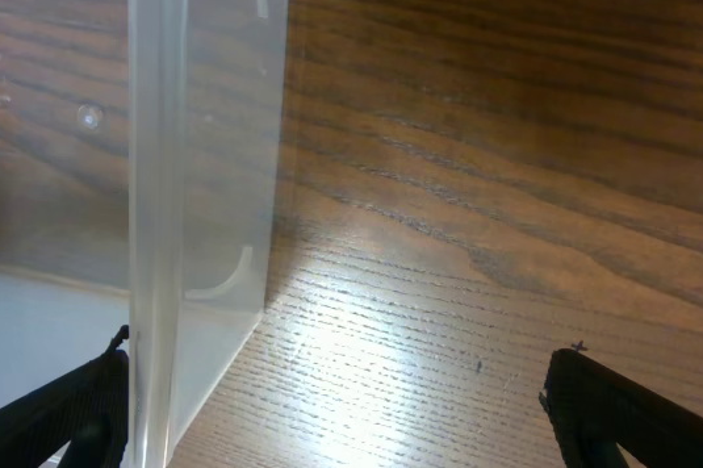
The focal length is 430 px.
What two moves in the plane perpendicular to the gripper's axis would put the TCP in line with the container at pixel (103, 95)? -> left by 0.103 metres, up by 0.048 metres
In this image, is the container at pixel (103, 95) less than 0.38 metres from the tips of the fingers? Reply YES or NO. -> YES
